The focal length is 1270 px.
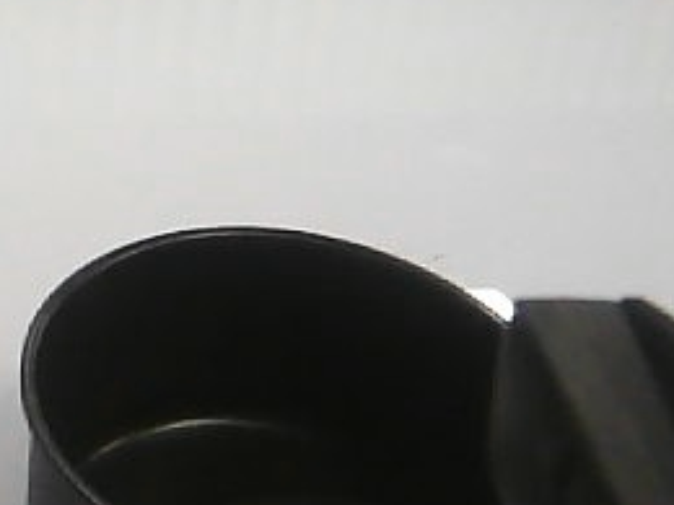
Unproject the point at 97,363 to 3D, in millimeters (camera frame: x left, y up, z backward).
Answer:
(84, -40, -450)

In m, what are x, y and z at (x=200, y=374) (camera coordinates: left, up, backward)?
(0.051, -0.046, -0.487)

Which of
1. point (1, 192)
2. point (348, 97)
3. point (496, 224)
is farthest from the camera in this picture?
point (348, 97)

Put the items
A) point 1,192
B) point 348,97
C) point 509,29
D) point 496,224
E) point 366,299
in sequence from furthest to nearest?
point 509,29
point 348,97
point 496,224
point 1,192
point 366,299

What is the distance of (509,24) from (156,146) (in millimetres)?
341

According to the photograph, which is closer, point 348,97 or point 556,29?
point 348,97

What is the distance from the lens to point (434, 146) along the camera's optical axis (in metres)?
0.741

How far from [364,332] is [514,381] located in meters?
0.363

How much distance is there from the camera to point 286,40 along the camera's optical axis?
83.4 cm

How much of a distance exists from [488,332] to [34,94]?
37.2cm

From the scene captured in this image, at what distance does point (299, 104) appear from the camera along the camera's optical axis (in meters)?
0.757

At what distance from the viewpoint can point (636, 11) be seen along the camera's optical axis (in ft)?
3.224

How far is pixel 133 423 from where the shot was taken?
0.480 meters

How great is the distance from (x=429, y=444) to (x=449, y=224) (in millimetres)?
220

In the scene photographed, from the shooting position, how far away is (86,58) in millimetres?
762

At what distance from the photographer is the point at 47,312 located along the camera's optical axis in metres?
0.406

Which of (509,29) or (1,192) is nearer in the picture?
(1,192)

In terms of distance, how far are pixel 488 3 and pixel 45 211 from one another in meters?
0.456

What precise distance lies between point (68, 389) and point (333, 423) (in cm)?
10.8

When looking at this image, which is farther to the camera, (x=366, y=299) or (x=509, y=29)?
(x=509, y=29)

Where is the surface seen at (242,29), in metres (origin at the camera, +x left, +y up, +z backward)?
(0.061, 0.147, -0.839)

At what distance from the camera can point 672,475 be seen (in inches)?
3.61

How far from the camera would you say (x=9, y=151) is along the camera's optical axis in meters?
0.653
